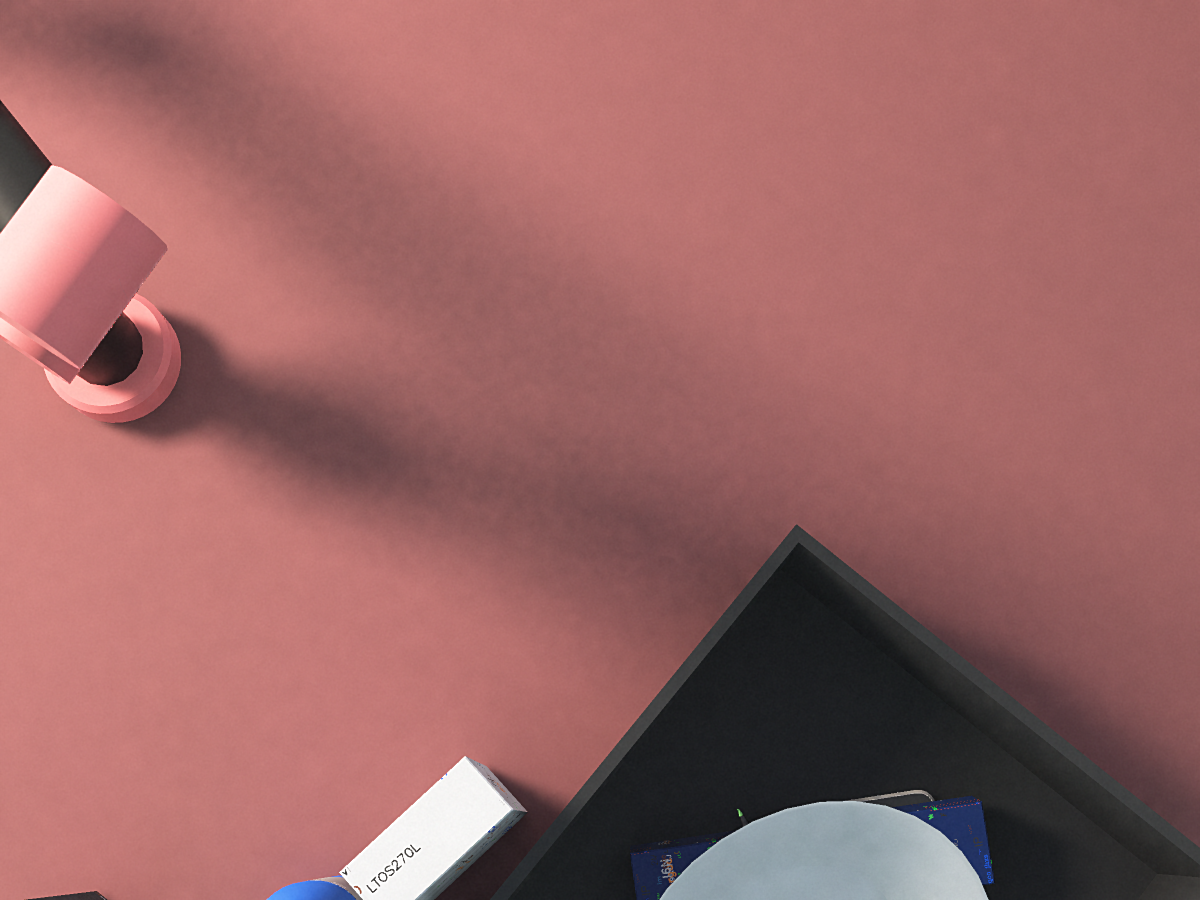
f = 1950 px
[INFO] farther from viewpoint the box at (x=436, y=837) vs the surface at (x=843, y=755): surface at (x=843, y=755)
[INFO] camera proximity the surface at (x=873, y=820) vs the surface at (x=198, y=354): surface at (x=873, y=820)
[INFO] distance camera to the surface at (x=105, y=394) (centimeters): 118.3
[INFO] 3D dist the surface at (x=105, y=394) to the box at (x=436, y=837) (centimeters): 36.8
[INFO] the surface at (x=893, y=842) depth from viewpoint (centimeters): 104.2
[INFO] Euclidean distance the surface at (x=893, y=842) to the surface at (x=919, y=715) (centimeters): 14.6
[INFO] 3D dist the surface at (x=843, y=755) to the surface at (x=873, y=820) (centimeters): 14.2
